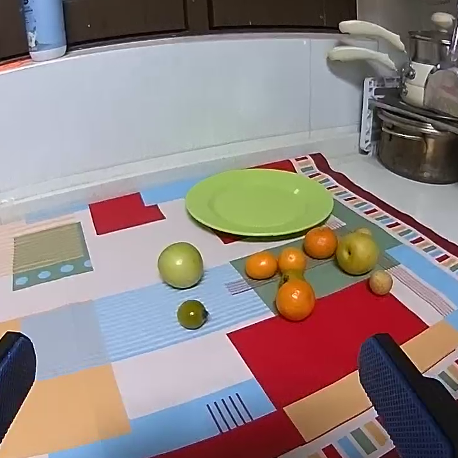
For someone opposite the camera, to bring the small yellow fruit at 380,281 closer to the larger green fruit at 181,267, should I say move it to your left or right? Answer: right
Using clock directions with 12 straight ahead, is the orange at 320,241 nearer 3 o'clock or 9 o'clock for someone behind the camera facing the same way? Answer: 3 o'clock
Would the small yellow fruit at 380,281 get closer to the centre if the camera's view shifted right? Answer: yes
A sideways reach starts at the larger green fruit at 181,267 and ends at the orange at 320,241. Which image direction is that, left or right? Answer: right
